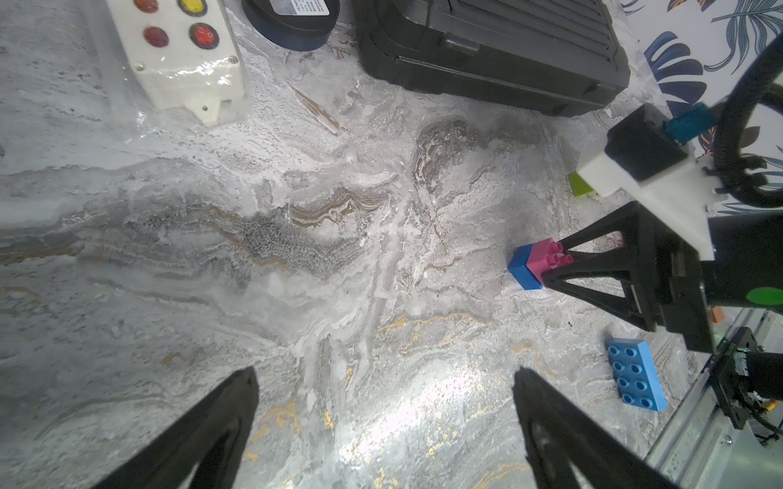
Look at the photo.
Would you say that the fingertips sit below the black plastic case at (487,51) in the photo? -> yes
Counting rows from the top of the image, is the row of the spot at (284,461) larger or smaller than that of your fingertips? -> larger
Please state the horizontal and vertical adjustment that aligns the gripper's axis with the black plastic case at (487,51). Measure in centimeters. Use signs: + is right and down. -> +9.1, -11.2
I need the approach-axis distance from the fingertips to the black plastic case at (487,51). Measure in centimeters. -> 22.3
